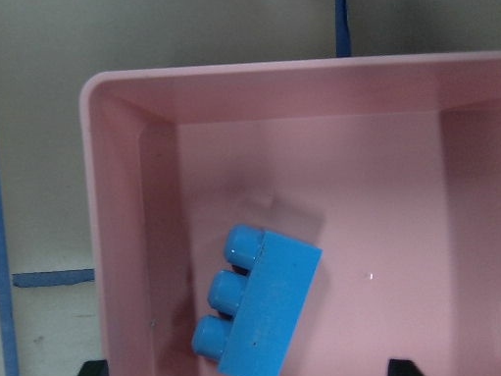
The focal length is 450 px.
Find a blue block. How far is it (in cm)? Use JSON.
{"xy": [260, 301], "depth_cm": 28.3}
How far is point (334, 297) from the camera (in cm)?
32.0
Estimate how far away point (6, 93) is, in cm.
31.4
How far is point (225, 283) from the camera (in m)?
0.289
